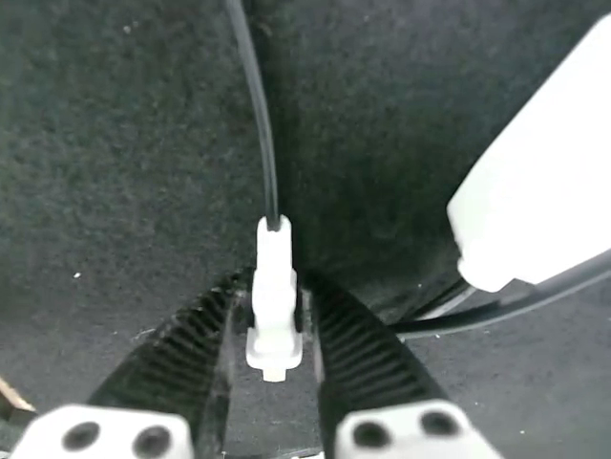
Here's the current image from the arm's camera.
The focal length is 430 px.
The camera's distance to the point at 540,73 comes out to 8.0 centimeters.
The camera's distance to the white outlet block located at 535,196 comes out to 8.1 centimeters.
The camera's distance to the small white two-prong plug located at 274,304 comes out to 10.9 centimeters.
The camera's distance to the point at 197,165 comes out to 9.4 centimeters.
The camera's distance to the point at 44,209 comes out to 10.3 centimeters.
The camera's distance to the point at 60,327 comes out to 13.5 centimeters.
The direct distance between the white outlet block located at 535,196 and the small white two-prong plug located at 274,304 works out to 6.3 centimeters.
